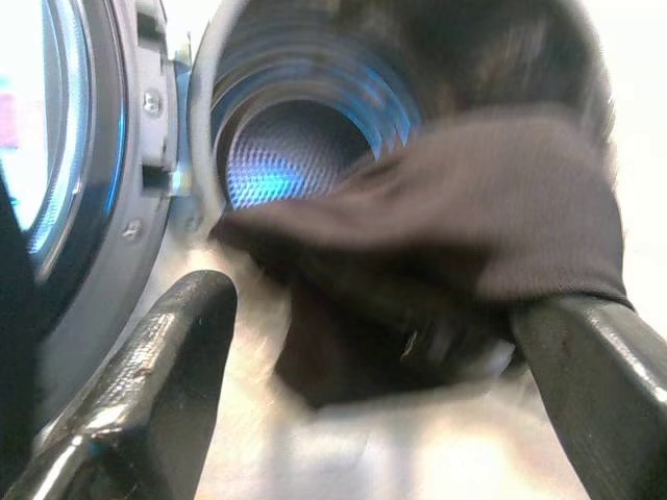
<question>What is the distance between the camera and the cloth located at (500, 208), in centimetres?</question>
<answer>approx. 9.1 centimetres</answer>
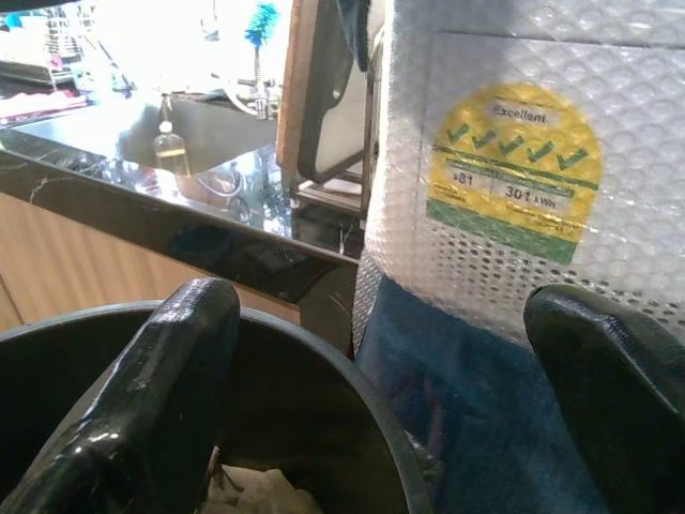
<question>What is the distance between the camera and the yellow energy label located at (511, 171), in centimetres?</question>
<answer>approx. 21.2 centimetres</answer>
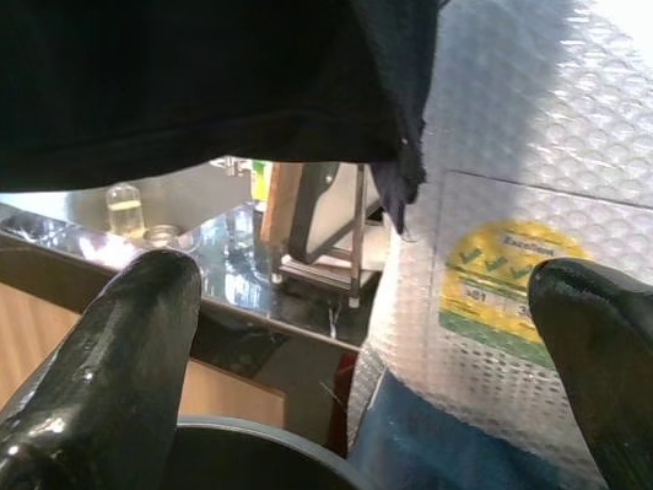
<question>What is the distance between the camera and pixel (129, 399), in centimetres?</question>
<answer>approx. 6.5 centimetres</answer>
